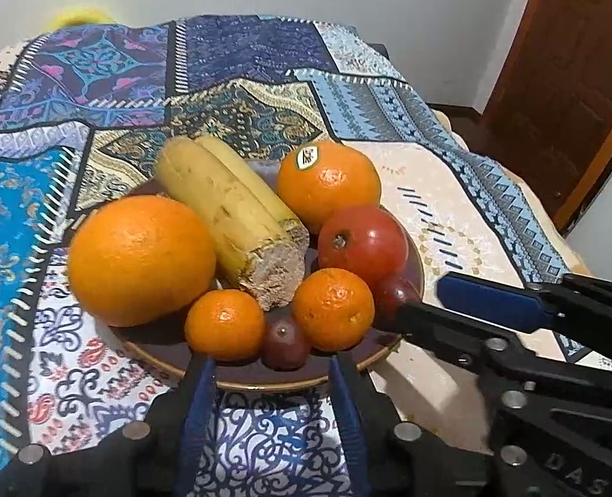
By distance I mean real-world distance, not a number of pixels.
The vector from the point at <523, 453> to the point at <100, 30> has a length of 583 millimetres.
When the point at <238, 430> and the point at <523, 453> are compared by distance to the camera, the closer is the point at <523, 453>.
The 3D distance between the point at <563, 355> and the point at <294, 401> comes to 205 millimetres.
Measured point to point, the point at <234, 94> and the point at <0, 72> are 288 millimetres apart.
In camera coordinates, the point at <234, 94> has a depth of 340 millimetres.
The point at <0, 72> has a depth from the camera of 270 millimetres.
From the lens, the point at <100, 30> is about 382 millimetres away.
